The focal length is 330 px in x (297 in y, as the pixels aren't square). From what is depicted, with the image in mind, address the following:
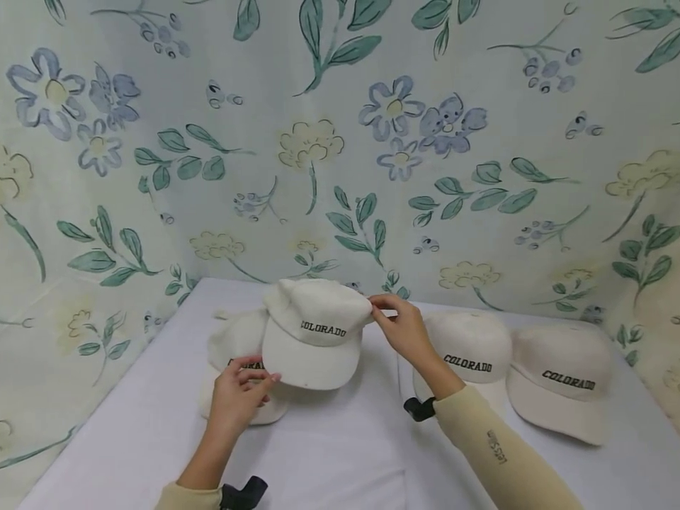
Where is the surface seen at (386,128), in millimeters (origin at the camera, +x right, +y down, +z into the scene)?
(82, -246, 583)

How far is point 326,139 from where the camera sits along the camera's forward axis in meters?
0.596

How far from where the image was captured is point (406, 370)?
662 mm

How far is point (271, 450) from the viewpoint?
1.704 ft

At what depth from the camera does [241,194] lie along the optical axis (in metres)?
0.678

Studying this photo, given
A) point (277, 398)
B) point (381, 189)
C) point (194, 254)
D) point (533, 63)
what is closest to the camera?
point (533, 63)

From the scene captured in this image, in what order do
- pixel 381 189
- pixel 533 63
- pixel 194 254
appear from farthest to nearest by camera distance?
pixel 194 254, pixel 381 189, pixel 533 63

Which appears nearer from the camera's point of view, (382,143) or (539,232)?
(382,143)

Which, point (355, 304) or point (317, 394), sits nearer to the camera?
point (355, 304)

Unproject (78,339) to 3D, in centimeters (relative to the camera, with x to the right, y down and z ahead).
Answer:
(-41.4, 14.9, 52.2)

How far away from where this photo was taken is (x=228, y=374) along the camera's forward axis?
50.7 centimetres

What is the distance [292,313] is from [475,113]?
48.3cm

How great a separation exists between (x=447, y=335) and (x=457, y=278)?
0.186m

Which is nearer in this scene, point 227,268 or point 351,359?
point 351,359

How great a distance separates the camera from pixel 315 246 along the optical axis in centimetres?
75.2

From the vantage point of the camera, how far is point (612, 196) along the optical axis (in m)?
0.617

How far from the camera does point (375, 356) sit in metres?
0.687

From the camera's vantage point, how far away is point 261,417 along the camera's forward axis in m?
0.556

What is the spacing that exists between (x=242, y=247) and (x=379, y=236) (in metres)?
0.321

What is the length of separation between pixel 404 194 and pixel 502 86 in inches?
9.62

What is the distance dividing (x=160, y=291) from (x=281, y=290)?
29.5cm

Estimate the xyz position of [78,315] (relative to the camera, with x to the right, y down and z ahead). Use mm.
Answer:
(-413, 107, 521)

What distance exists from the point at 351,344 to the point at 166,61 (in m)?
0.613
